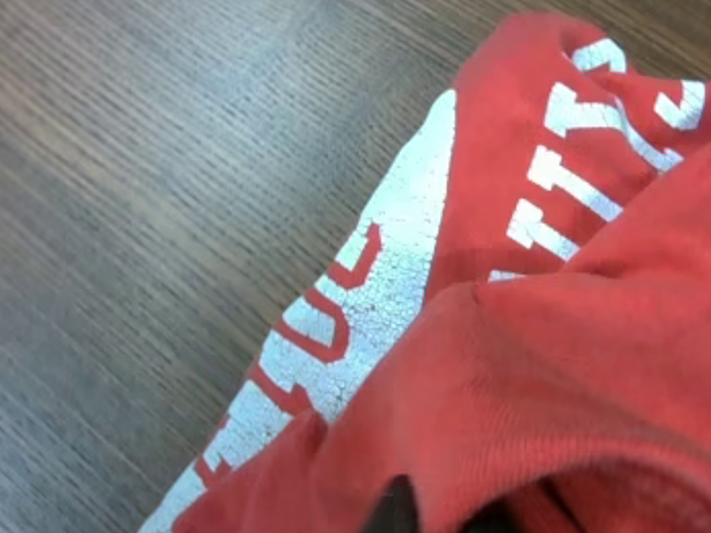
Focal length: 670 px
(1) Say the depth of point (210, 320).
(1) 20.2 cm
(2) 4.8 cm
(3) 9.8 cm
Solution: 1
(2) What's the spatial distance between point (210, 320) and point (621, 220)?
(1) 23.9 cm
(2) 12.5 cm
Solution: 2
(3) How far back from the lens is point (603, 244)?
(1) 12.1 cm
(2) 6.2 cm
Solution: 1
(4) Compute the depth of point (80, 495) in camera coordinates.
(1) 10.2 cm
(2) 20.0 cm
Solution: 2
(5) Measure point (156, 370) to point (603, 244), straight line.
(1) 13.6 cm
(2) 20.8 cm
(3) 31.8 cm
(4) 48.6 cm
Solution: 1
